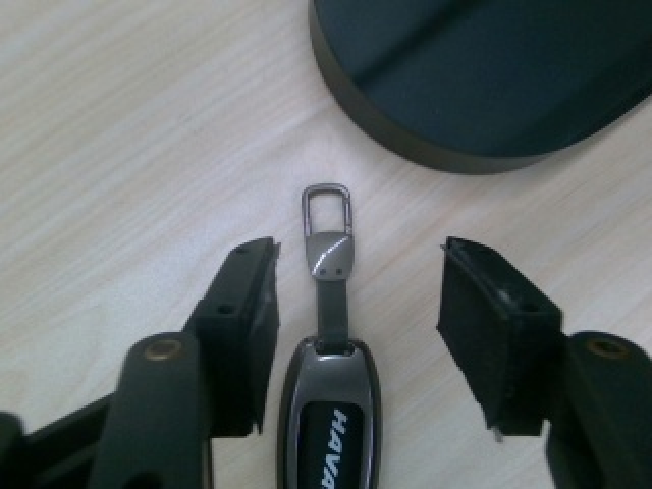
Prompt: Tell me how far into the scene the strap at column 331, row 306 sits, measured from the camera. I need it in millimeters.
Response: roughly 180 mm

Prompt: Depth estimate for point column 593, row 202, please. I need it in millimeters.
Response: roughly 204 mm

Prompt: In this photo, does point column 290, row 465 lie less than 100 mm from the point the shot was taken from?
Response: nope

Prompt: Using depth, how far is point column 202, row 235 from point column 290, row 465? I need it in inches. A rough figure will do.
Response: roughly 4 in

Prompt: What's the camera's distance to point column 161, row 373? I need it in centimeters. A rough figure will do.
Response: roughly 6 cm

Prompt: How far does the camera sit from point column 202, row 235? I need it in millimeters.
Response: roughly 192 mm

